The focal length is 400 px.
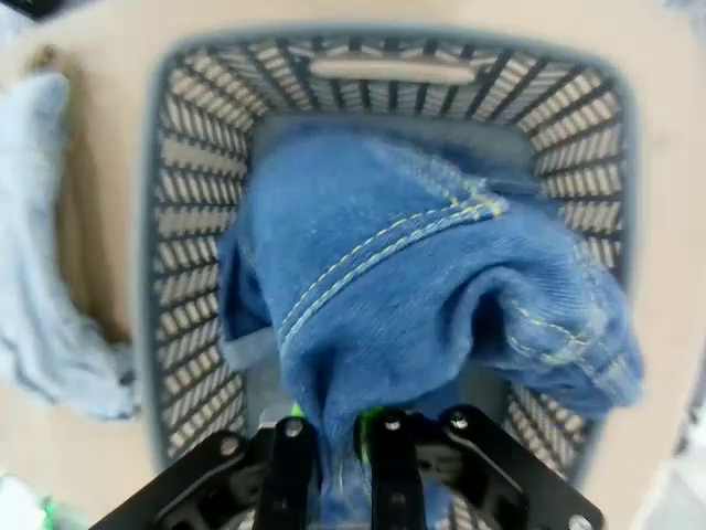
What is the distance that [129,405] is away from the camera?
29.4 centimetres

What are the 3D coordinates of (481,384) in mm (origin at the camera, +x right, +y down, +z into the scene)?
(95, 80, 280)

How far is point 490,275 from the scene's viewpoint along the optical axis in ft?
0.43

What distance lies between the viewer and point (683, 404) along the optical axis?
0.27 meters

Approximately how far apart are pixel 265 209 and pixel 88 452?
0.37 m

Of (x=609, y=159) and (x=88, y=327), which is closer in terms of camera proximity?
(x=609, y=159)

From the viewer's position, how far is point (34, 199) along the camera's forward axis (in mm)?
220

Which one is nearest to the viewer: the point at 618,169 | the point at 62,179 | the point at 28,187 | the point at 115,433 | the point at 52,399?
the point at 618,169

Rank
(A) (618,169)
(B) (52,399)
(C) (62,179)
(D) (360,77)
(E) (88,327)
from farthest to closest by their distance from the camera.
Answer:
1. (B) (52,399)
2. (E) (88,327)
3. (C) (62,179)
4. (D) (360,77)
5. (A) (618,169)

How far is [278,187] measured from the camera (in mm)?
184

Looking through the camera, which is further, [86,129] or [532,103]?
[86,129]

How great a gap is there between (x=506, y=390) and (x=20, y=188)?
0.40 m

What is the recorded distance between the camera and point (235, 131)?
242 millimetres

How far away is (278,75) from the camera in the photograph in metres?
0.20

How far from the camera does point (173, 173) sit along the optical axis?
0.595ft

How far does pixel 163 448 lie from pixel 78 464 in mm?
304

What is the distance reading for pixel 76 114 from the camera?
283 mm

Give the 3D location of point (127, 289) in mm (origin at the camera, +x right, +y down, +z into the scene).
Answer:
(-192, 12, 304)

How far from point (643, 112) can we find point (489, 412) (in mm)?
271

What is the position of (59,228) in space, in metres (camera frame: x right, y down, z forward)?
(-0.244, -0.040, 0.268)

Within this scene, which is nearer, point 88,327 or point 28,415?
point 88,327

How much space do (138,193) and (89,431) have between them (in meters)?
0.33

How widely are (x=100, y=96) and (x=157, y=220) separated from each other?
218 mm
